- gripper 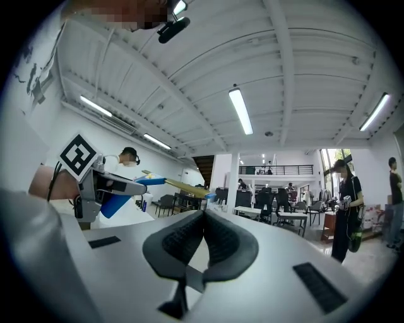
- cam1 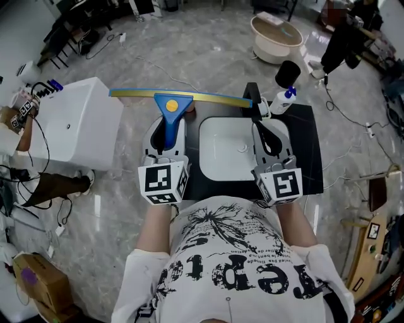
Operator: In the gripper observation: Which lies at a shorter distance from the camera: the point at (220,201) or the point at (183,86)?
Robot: point at (183,86)
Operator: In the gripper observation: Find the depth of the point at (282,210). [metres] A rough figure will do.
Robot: 2.0
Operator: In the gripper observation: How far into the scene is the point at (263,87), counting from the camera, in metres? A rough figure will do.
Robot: 1.3
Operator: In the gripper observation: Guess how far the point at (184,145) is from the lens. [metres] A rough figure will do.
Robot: 4.4
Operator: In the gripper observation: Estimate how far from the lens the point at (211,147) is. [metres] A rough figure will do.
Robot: 4.2
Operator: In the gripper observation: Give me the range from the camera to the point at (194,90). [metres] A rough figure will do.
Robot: 1.8
